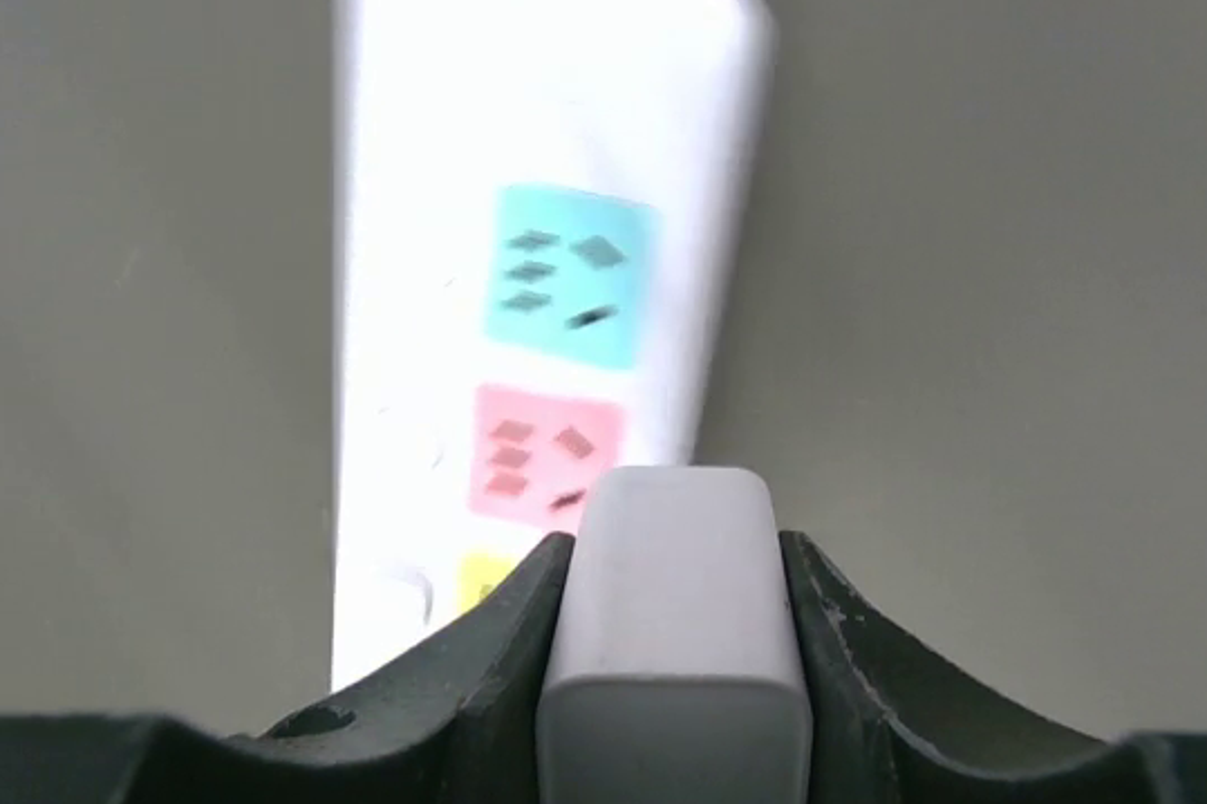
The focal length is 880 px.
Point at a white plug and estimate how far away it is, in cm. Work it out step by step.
Pixel: (675, 720)
Opposite edges: (538, 714), (809, 714)
Span in pixels = 809 - 538 = 271 px
Actual span: about 2.9 cm
Distance from the camera = focal length * actual span / span in pixels = 880 * 2.9 / 271 = 9.4 cm
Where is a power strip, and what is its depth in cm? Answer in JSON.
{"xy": [551, 108], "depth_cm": 17.2}
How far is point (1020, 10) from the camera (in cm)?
18.1
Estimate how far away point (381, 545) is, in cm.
20.9
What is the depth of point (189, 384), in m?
0.238
